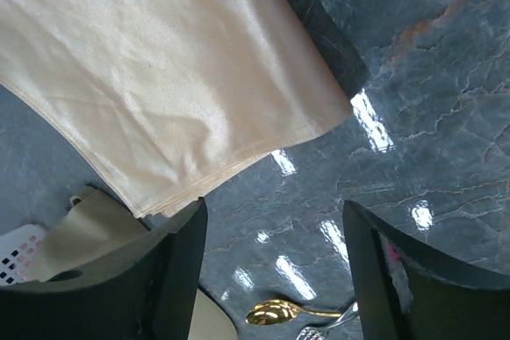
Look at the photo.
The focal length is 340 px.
tool tip to the gold spoon at pixel 276,311 along axis: 0.021 meters
the cloth at pixel 168,59 camera depth: 0.203 meters
the silvery fork at pixel 311,336 depth along approach from the fingertips: 0.008 meters
